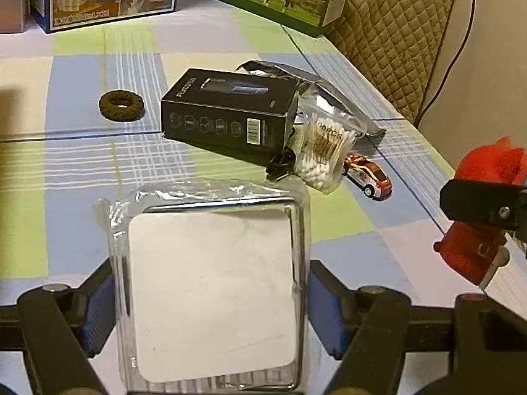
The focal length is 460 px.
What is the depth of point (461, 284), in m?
0.37
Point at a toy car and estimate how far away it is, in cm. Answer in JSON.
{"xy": [368, 178], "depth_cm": 45.5}
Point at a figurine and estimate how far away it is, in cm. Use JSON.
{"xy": [472, 251], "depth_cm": 19.0}
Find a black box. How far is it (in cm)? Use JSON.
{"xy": [232, 118], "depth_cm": 44.2}
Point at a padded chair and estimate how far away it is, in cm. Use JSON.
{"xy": [398, 13], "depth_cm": 97.0}
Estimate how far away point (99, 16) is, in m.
0.66
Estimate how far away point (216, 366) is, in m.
0.12
